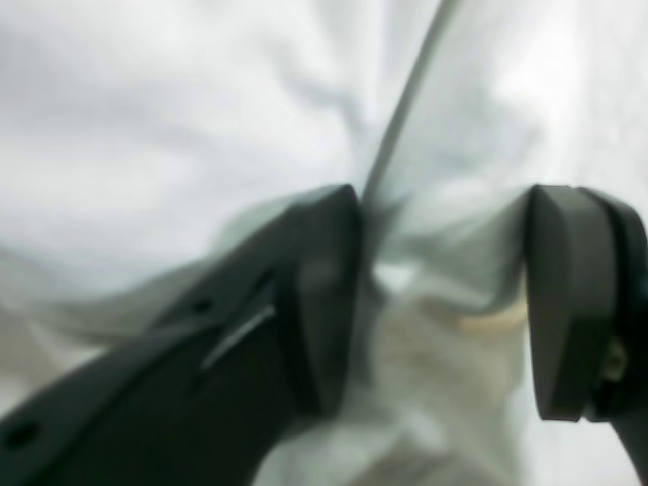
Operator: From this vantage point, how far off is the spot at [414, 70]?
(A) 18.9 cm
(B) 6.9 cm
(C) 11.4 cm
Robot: (C)
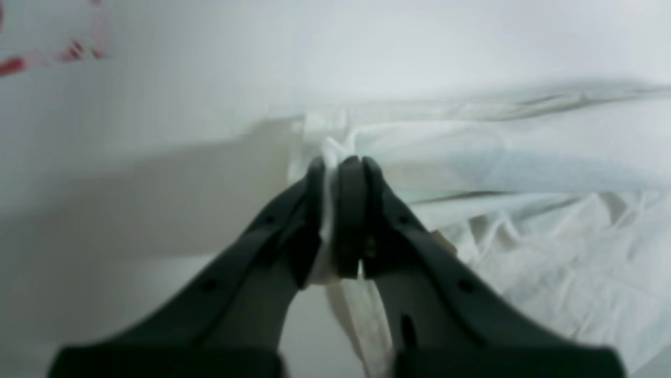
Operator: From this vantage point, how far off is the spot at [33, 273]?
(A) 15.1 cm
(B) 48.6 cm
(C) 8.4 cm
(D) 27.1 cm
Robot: (A)
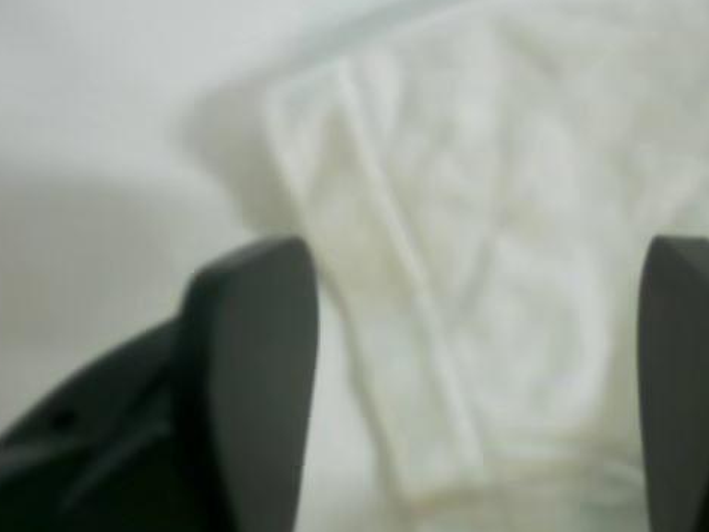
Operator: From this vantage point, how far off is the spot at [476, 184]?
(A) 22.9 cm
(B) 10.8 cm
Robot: (A)
